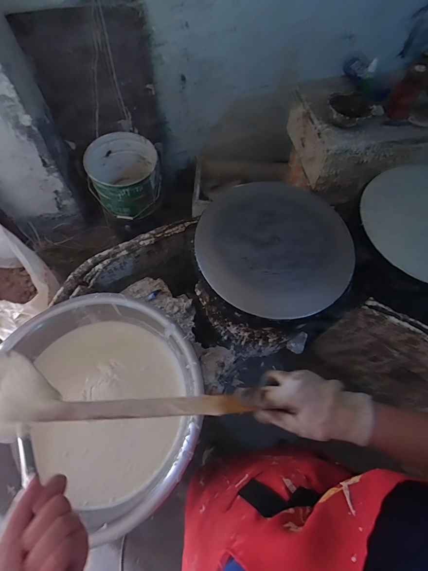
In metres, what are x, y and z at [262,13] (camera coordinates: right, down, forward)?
(0.186, -1.045, 1.161)

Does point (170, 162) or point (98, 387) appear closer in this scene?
point (98, 387)

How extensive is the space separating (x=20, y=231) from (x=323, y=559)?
1897 mm

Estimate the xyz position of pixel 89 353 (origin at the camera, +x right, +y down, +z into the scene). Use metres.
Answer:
(-0.331, 0.182, 0.805)

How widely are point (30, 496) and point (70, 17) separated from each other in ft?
4.809

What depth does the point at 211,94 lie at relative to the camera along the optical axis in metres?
1.436

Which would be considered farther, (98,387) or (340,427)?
(98,387)

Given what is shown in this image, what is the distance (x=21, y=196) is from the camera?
1474mm

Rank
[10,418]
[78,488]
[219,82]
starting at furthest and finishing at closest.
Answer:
[219,82], [78,488], [10,418]

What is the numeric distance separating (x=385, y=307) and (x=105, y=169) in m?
1.313

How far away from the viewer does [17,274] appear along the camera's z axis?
119.5 cm

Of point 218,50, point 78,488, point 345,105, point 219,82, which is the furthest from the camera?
point 219,82

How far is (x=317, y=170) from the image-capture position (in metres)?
1.041

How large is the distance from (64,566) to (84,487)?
520 mm

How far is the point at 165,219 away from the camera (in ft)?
6.163

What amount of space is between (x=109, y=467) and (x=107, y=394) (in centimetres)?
16.3

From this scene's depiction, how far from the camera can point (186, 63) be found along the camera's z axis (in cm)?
126.5

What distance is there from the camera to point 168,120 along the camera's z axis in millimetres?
1493

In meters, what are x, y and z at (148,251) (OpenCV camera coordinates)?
(-0.223, -0.114, 1.020)

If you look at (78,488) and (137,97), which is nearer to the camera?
(78,488)

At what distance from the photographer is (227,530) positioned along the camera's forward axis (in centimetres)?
42.8

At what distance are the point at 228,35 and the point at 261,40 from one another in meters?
0.141

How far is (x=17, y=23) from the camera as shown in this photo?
1056mm
